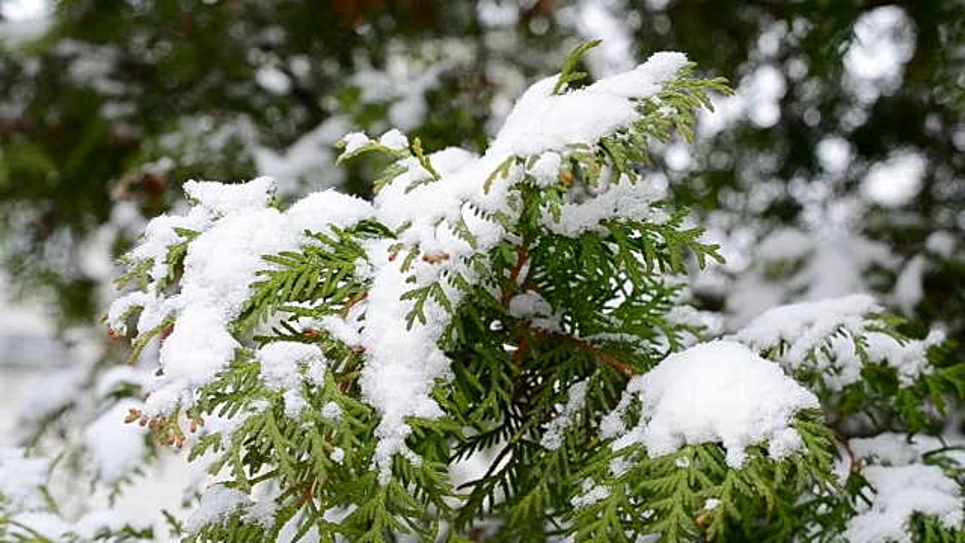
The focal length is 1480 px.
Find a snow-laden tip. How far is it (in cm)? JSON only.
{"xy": [715, 403], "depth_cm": 50.1}
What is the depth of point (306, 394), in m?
0.49
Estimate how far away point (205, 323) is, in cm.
50.5
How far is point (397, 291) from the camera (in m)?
0.52
